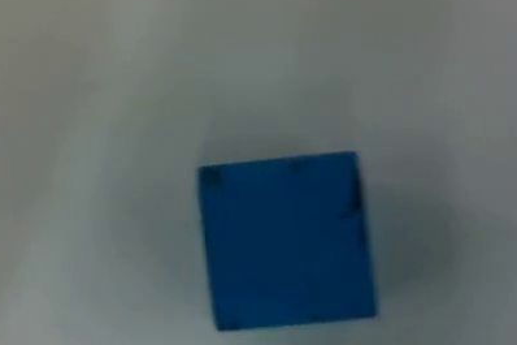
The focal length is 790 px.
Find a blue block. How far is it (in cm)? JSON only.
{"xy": [286, 242], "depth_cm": 23.2}
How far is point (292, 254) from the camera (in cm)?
23.2
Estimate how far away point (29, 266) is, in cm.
28.4
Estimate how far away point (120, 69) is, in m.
0.286
